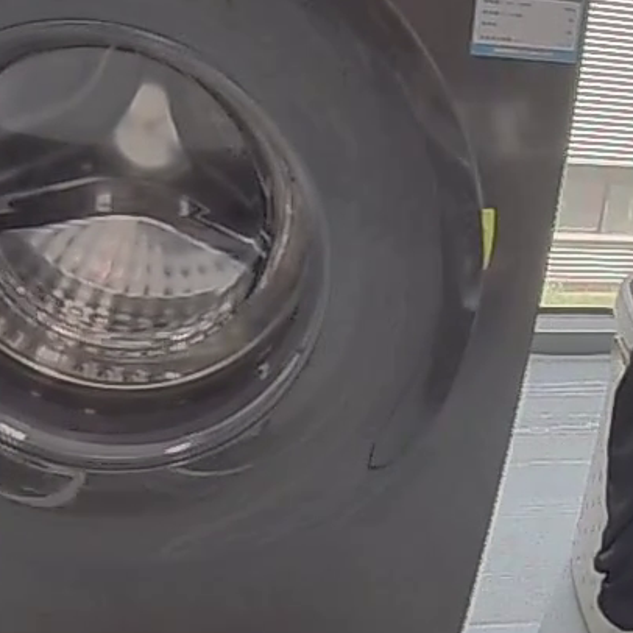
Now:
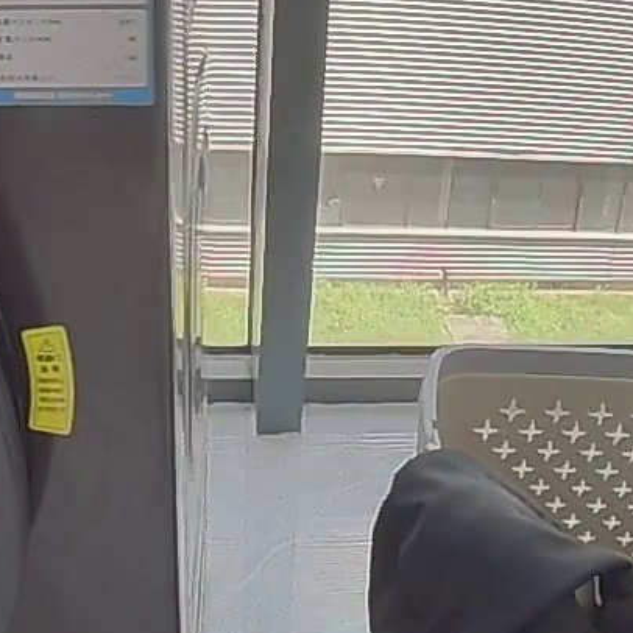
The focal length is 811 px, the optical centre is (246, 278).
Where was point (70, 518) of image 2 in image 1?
[460, 358]
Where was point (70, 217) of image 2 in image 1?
[512, 134]
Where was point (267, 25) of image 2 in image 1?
hidden
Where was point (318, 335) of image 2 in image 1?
hidden
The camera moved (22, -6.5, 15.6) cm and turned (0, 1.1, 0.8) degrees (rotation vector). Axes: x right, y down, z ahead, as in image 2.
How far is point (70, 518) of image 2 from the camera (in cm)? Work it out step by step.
Match in image 1: (460, 358)
Lens distortion: too large to triangulate
Depth by eye ≈ 38.3 cm
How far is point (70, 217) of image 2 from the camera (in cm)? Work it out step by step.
Match in image 1: (512, 134)
Lens distortion: too large to triangulate
Depth by eye ≈ 31.9 cm
